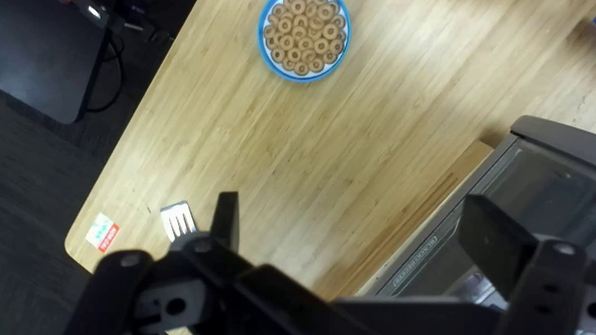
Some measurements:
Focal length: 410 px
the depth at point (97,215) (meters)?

0.560

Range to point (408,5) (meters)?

0.438

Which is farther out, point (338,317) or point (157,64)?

point (157,64)

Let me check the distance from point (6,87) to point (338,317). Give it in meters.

0.581

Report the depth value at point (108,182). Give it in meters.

0.545

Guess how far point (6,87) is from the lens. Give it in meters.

0.501

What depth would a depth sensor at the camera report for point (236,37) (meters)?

0.478

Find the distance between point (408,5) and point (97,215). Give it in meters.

0.480

